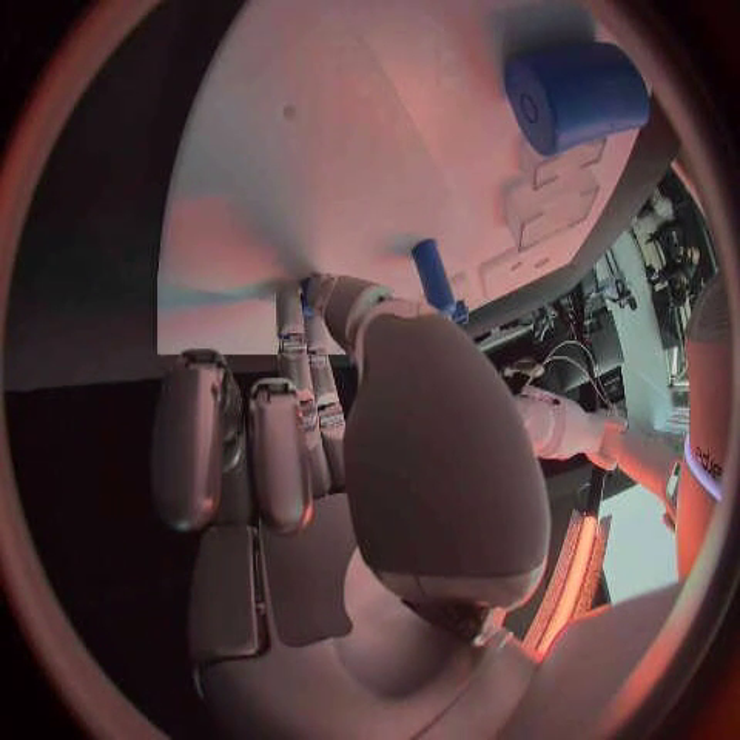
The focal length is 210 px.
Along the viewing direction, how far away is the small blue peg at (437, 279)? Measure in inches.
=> The camera is 4.3in from the small blue peg at (437, 279).
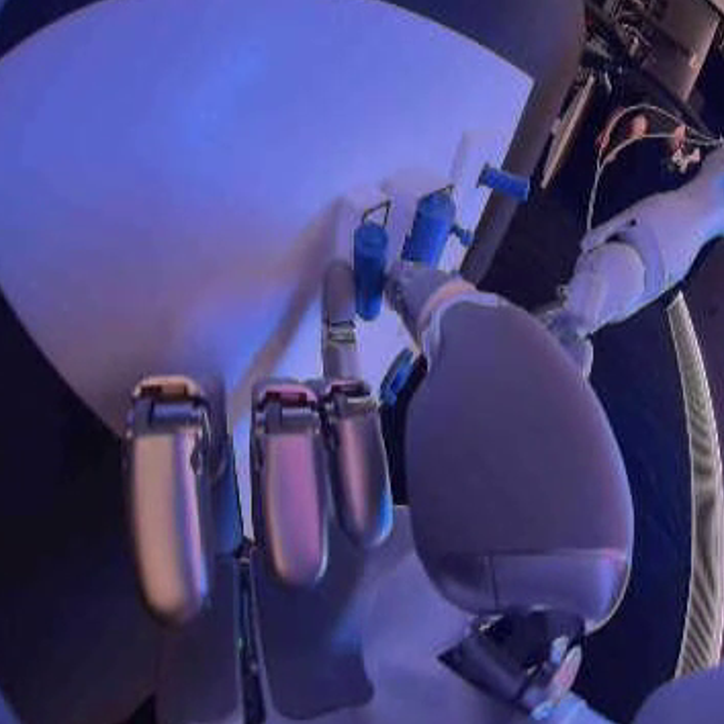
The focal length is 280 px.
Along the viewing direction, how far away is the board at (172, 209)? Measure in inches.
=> The camera is 2.4in from the board at (172, 209).
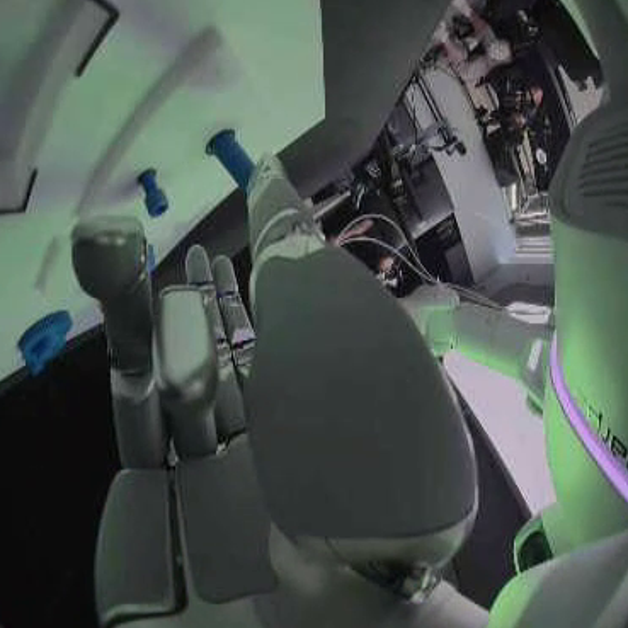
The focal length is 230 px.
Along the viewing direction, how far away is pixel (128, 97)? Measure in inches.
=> The camera is 2.1in from pixel (128, 97).
